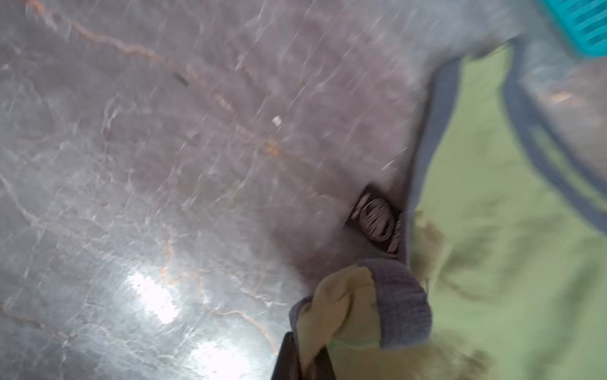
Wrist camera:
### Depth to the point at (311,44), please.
Approx. 19.3 centimetres

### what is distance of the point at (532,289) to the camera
Approx. 20.3 centimetres

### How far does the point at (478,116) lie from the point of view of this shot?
Approx. 21.2 centimetres

